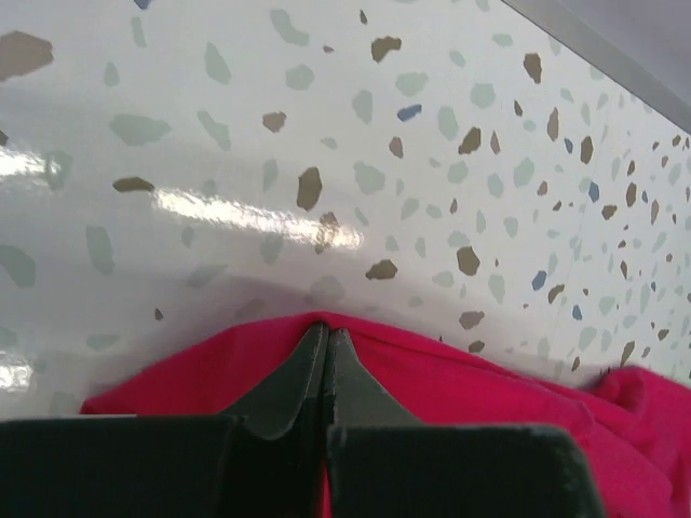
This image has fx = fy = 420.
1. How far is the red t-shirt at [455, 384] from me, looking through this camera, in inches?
8.5 in
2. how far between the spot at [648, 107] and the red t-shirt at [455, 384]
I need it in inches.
10.9 in
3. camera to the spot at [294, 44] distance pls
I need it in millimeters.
187 mm
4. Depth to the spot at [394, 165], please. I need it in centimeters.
22.2 cm
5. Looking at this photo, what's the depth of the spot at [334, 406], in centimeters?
7.8 cm
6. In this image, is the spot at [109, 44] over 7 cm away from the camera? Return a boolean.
True
